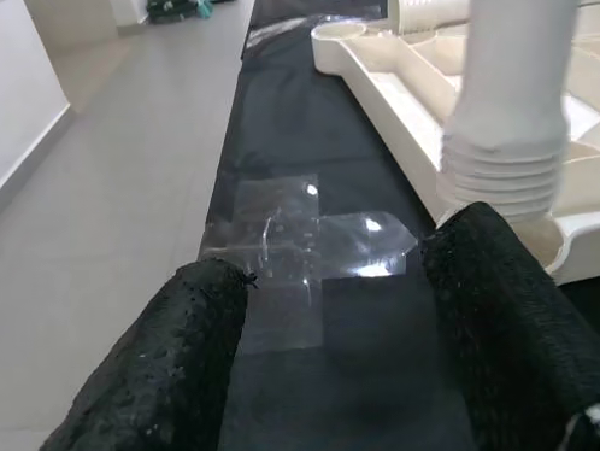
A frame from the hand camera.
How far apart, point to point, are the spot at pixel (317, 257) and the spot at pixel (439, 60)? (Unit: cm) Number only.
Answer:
23.8
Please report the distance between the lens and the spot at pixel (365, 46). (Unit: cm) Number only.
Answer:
42.9
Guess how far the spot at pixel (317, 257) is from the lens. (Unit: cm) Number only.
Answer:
27.0
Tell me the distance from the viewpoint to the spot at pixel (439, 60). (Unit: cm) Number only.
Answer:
41.2
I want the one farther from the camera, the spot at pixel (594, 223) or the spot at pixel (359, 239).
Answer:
spot at pixel (359, 239)
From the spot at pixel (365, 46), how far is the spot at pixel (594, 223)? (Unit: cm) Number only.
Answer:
28.3
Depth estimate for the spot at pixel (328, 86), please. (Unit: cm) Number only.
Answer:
45.1
